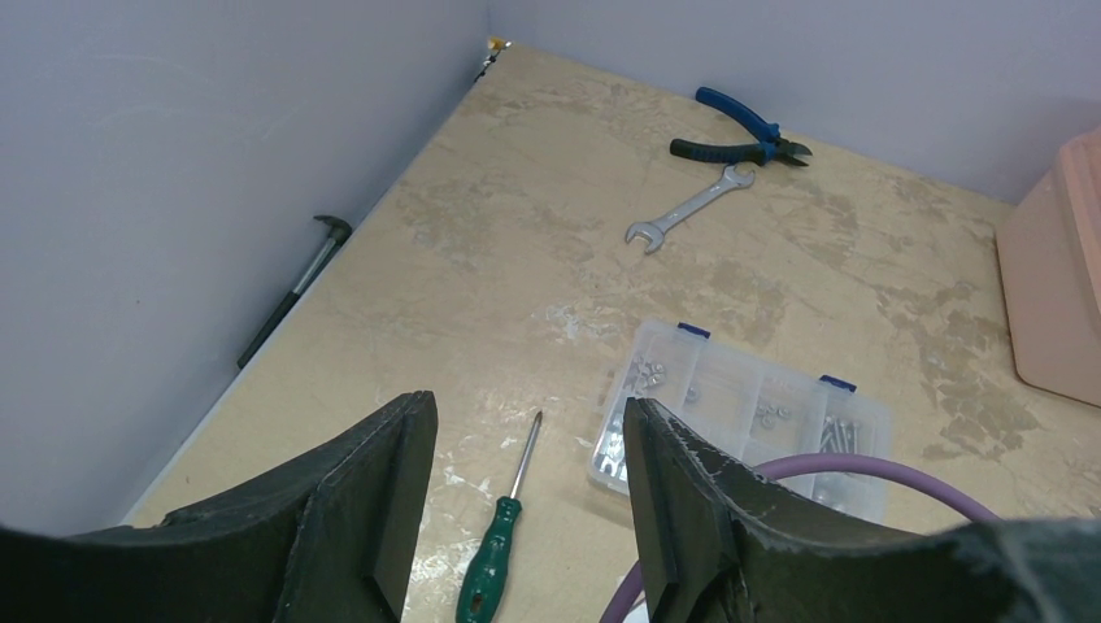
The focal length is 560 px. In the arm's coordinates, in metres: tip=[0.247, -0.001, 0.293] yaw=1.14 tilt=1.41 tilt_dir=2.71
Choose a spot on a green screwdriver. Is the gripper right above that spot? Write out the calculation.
Green screwdriver: pixel (487, 571)
Spot straight below the gripper: (523, 570)
Offset right in the image ≈ -0.024 m
Offset up in the image ≈ -0.005 m
Image right, in the arm's axes = (cos(yaw), sin(yaw)) = (cos(1.14), sin(1.14)) = (0.418, 0.909)
Image up, in the arm's axes = (-sin(yaw), cos(yaw)) = (-0.909, 0.418)
Move = offset right × image right + offset up × image up = -0.024 × (0.418, 0.909) + (-0.005) × (-0.909, 0.418) = (-0.005, -0.024) m
Goal = tip + move = (0.247, -0.001) + (-0.005, -0.024) = (0.242, -0.025) m
Distance to move = √((-0.005)² + (-0.024)²) = 0.025 m
Lined up (within 0.02 m)? 0.025 ≥ 0.02, so no
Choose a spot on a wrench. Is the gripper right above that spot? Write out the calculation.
Wrench: pixel (655, 227)
Spot straight below the gripper: (523, 570)
Offset right in the image ≈ 0.116 m
Offset up in the image ≈ 0.306 m
Image right, in the arm's axes = (cos(yaw), sin(yaw)) = (cos(1.14), sin(1.14)) = (0.418, 0.909)
Image up, in the arm's axes = (-sin(yaw), cos(yaw)) = (-0.909, 0.418)
Move = offset right × image right + offset up × image up = 0.116 × (0.418, 0.909) + 0.306 × (-0.909, 0.418) = (-0.230, 0.233) m
Goal = tip + move = (0.247, -0.001) + (-0.230, 0.233) = (0.017, 0.232) m
Distance to move = √((-0.230)² + 0.233²) = 0.327 m
Lined up (within 0.02 m)? 0.327 ≥ 0.02, so no
